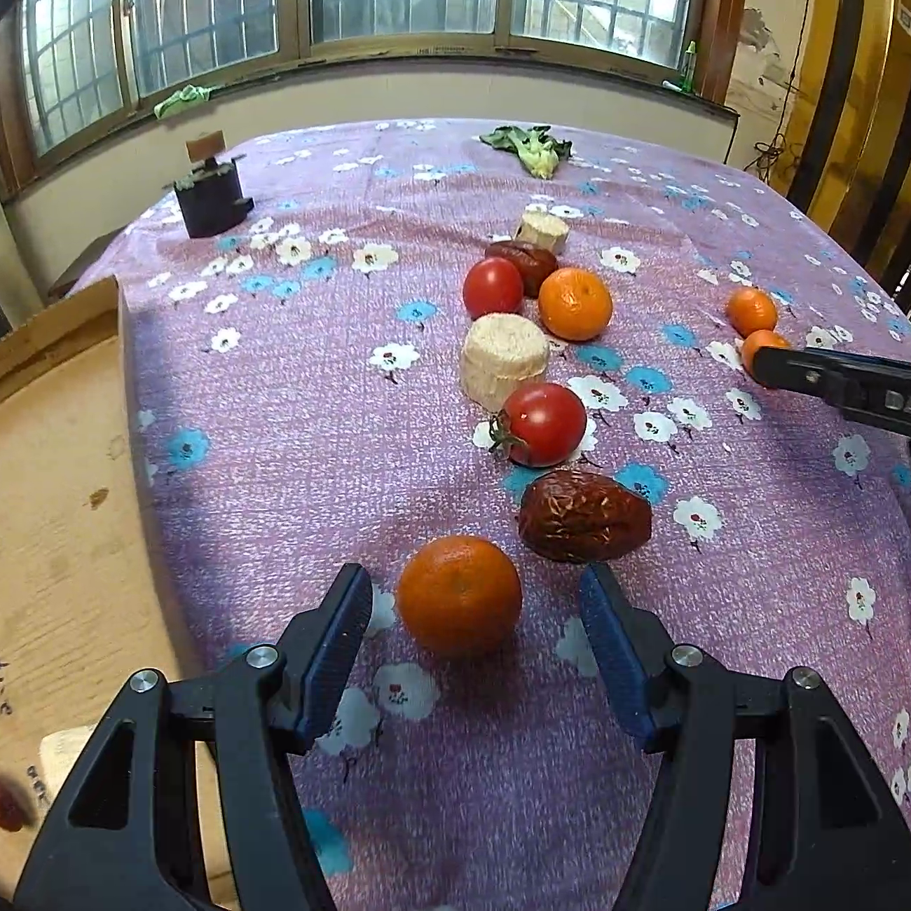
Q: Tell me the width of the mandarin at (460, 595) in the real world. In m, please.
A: 0.035 m
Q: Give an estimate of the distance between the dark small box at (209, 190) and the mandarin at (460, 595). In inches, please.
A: 14.1 in
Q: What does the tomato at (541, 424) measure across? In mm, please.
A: 30 mm
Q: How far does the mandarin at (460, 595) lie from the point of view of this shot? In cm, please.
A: 10.7 cm
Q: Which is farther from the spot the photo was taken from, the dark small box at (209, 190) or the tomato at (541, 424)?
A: the dark small box
